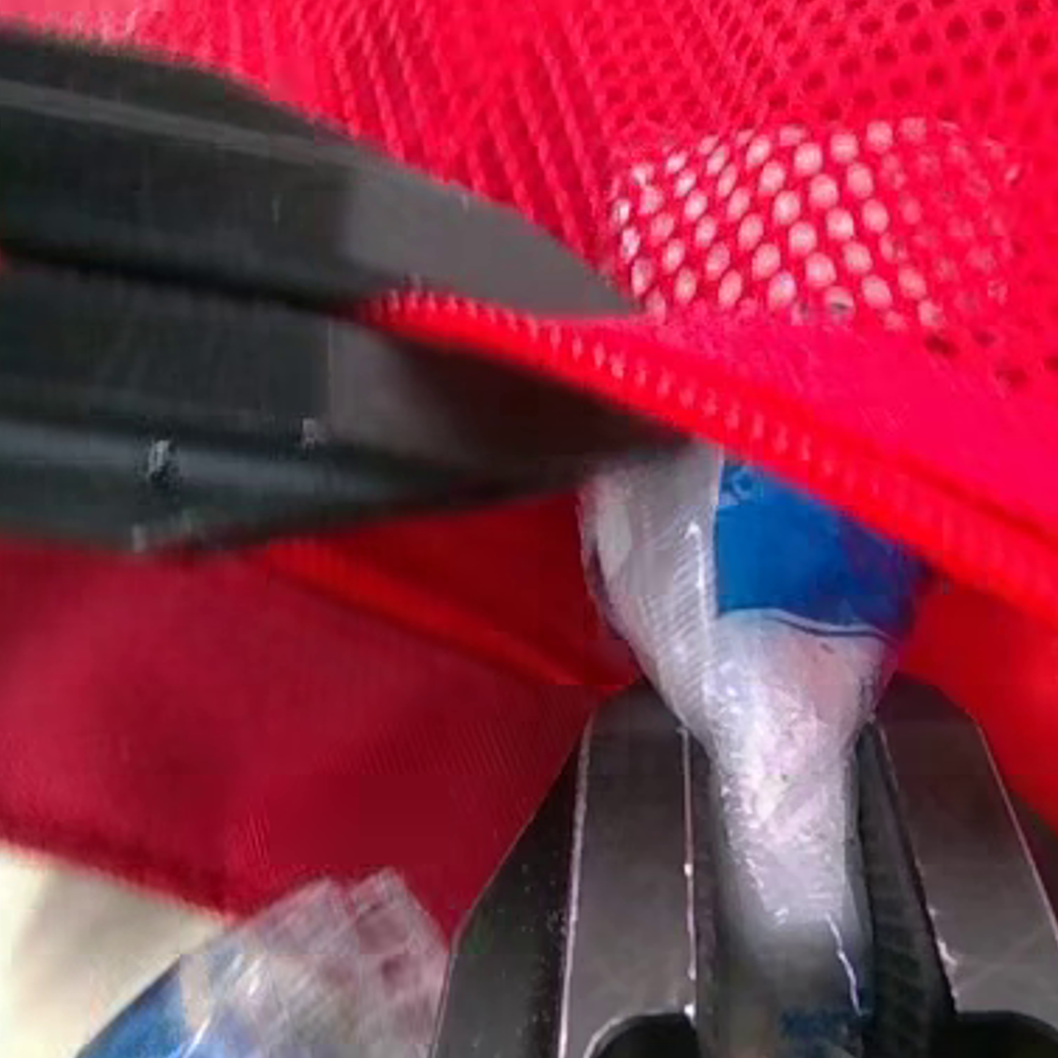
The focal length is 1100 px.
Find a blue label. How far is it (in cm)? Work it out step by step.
Position in the image: (792, 557)
Edge pixels: (715, 534), (922, 574)
Size in the image = √((922 − 715)² + (574 − 534)²) = 211 px
Real size ≈ 1.5 cm
Distance = focal length × real size ÷ size in the image = 1100 × 1.5 ÷ 211 = 7.8 cm
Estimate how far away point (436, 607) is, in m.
0.118
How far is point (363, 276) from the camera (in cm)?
6.1
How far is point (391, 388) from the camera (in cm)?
6.2
